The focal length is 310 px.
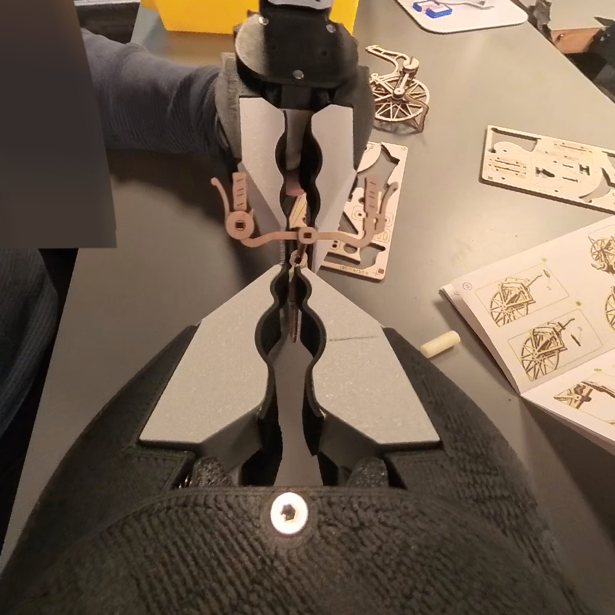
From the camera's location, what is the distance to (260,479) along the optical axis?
0.19 meters

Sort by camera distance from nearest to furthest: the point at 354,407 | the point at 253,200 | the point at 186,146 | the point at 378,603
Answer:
the point at 378,603 → the point at 354,407 → the point at 253,200 → the point at 186,146

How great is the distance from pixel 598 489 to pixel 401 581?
0.739ft

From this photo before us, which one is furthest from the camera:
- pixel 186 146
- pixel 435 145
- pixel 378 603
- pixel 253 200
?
pixel 435 145

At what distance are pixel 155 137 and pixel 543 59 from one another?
502 mm

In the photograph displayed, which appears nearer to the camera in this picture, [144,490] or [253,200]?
[144,490]

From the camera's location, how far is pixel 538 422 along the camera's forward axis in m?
0.21

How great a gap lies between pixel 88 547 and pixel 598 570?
249mm

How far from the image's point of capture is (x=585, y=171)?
0.32m

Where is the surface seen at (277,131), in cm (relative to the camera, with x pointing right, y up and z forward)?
(-1.8, 9.7, 16.8)

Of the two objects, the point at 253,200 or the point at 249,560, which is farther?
the point at 253,200

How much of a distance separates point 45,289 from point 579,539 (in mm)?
435

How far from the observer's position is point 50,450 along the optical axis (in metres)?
0.19

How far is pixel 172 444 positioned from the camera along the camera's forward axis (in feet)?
0.21

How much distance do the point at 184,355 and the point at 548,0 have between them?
2.539ft

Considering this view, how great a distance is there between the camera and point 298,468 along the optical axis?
190 mm

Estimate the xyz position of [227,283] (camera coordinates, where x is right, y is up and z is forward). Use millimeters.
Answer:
(-65, 20, 245)

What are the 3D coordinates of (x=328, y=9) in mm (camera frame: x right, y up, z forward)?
(11, 179, 181)

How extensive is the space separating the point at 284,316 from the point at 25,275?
0.24 metres

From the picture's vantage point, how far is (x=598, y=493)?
0.637 feet

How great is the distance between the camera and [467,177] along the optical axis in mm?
311

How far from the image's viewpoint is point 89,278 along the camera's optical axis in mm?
240
